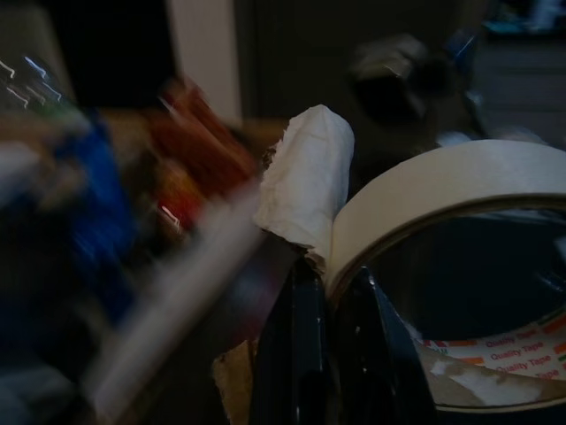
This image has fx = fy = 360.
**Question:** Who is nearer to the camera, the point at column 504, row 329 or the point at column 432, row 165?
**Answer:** point at column 432, row 165

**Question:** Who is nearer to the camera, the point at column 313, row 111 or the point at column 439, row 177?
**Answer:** point at column 439, row 177

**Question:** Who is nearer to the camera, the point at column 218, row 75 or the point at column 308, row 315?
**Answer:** point at column 308, row 315

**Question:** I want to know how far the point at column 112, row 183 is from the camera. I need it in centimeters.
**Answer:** 20.2

